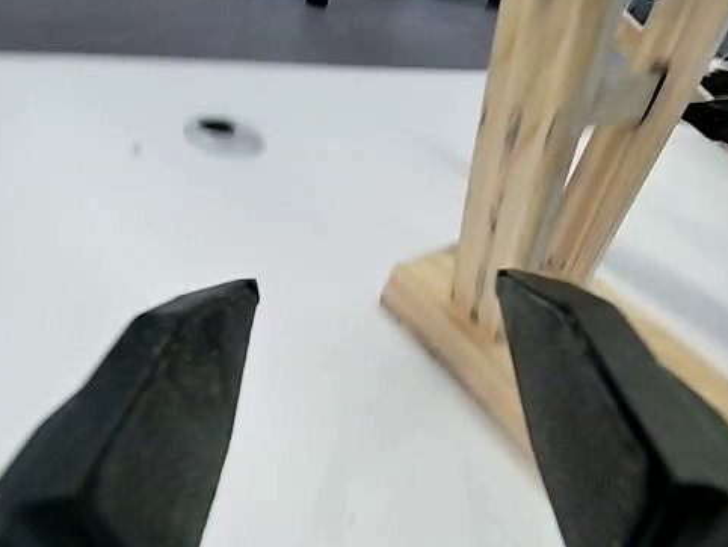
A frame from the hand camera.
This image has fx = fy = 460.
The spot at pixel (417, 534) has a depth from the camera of 0.20 meters.
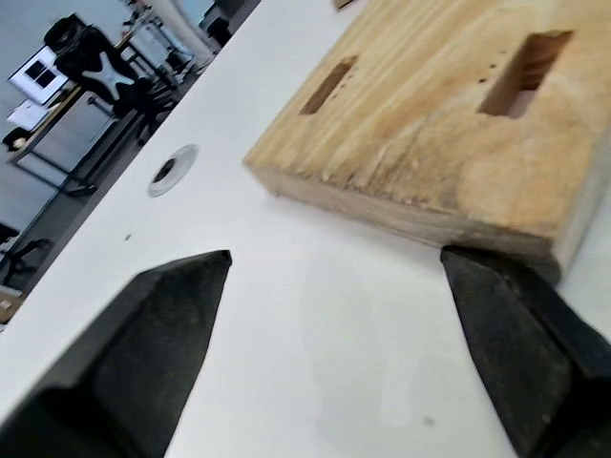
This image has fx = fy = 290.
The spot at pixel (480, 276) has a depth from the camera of 0.07 meters.
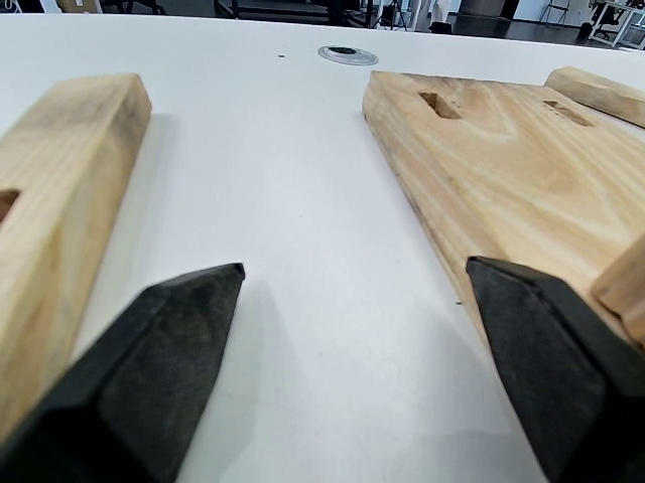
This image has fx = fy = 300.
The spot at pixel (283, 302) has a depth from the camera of 0.11 meters.
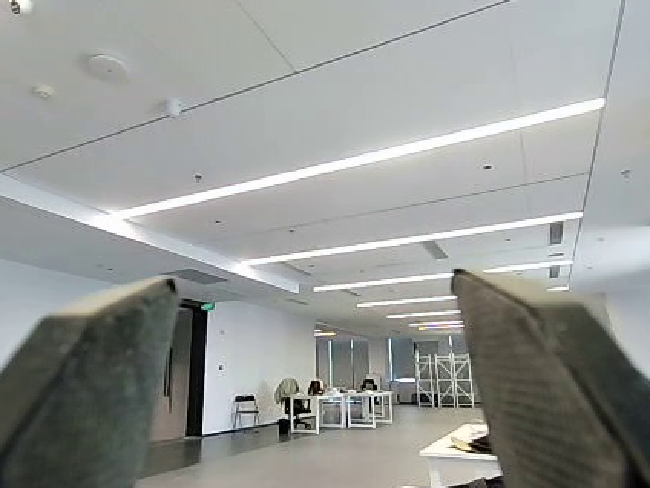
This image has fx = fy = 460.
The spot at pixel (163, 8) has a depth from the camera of 1.82 meters.
